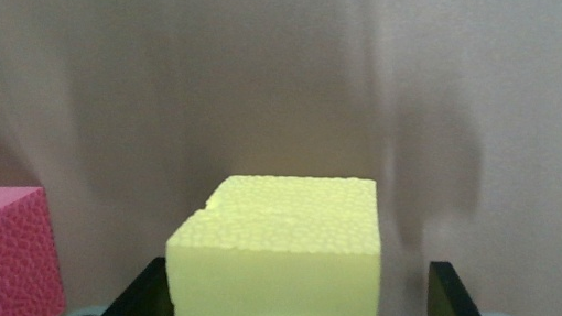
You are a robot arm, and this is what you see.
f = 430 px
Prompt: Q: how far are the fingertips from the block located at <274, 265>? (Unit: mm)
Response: 58 mm

